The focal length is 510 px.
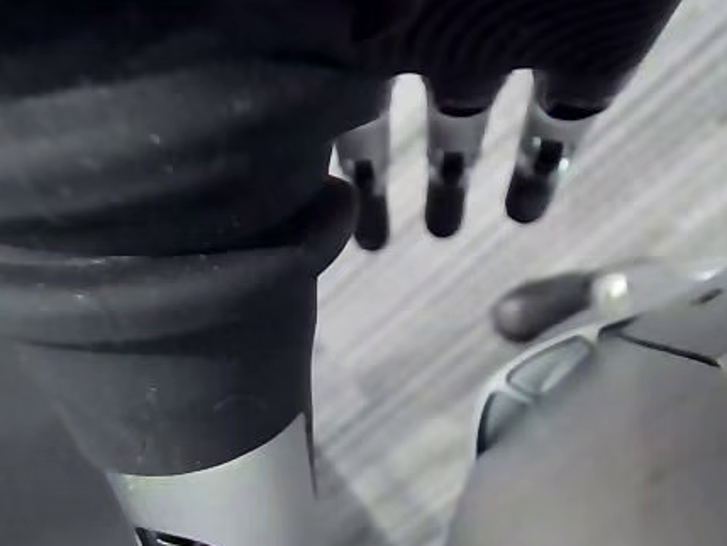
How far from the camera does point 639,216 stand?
0.521 meters

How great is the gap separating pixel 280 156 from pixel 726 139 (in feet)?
1.949

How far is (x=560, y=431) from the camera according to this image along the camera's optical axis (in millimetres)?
165

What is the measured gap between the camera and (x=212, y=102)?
4.5 centimetres

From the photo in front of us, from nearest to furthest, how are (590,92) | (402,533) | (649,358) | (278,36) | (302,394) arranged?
(278,36) < (302,394) < (590,92) < (649,358) < (402,533)

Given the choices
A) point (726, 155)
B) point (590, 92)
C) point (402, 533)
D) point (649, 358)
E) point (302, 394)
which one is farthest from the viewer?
point (402, 533)

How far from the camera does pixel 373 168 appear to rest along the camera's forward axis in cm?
16.8

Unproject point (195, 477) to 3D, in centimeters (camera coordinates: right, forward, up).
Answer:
(-2.0, 6.2, -2.5)

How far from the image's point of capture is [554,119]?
0.138 meters

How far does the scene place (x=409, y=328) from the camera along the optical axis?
603 millimetres

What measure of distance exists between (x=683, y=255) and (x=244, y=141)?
573mm

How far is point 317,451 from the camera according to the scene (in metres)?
0.639

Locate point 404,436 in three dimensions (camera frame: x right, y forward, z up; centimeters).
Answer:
(5.0, 60.3, -19.7)

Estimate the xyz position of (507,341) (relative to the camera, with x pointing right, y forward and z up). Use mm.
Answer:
(164, 564, -78)

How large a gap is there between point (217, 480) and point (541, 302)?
0.535m

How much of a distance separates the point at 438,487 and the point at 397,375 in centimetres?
14.1

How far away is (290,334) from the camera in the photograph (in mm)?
62

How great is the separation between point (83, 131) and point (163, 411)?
0.030 m

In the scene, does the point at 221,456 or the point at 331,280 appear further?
the point at 331,280

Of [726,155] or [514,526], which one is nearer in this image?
[514,526]

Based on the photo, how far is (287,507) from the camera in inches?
2.82

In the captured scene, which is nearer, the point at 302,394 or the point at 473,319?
the point at 302,394

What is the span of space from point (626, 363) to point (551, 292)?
389 mm
